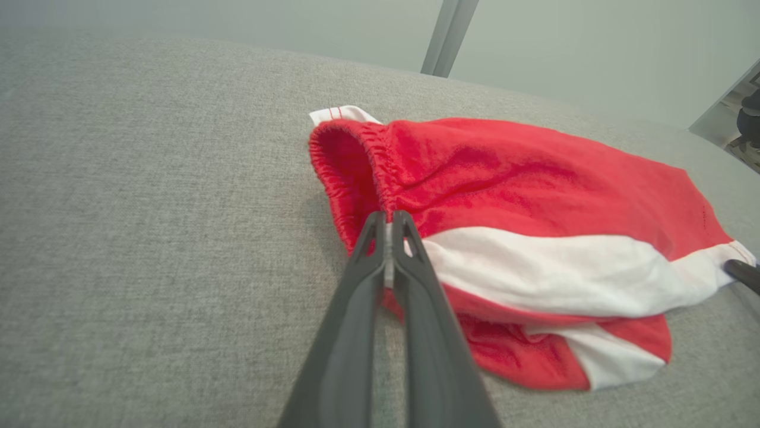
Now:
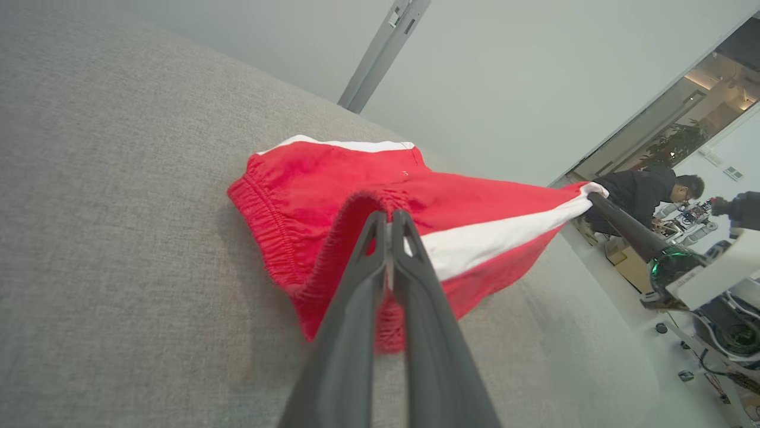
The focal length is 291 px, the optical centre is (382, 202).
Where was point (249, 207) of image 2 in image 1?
hidden
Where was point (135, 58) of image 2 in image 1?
[188, 82]
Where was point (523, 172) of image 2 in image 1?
[673, 101]
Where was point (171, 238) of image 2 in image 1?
[260, 350]
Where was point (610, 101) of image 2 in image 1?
out of view
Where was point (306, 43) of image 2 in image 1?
[374, 15]
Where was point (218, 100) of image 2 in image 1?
[291, 107]
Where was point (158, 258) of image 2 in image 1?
[246, 395]
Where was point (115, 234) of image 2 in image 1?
[179, 364]
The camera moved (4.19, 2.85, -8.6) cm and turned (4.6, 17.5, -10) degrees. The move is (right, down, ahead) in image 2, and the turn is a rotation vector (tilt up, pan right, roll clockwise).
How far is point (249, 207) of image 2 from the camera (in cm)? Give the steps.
Same point in image 1: hidden, so can't triangulate
Estimated depth ≈ 19.0 cm
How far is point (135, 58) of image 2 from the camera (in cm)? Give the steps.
Same point in image 1: (188, 82)
Lens distortion: too large to triangulate
Estimated depth ≈ 24.7 cm
